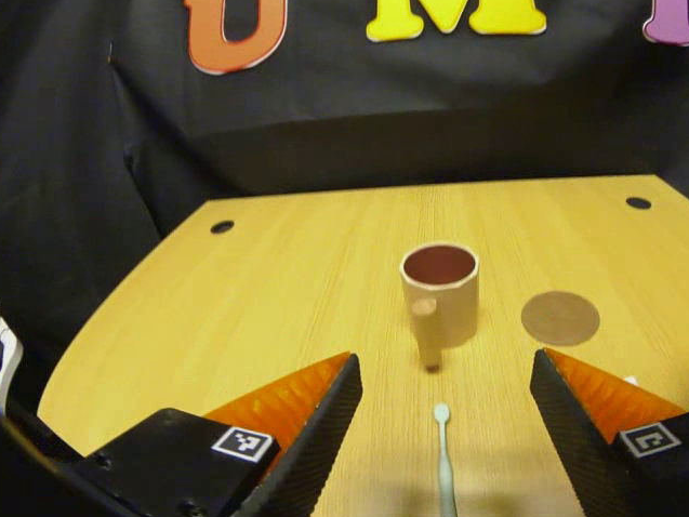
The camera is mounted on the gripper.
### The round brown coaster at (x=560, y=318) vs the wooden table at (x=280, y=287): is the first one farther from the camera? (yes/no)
no

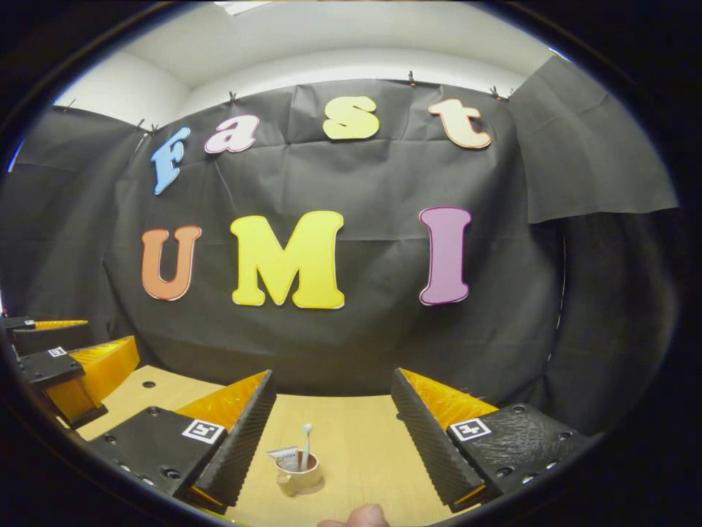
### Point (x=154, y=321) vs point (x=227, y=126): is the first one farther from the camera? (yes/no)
no

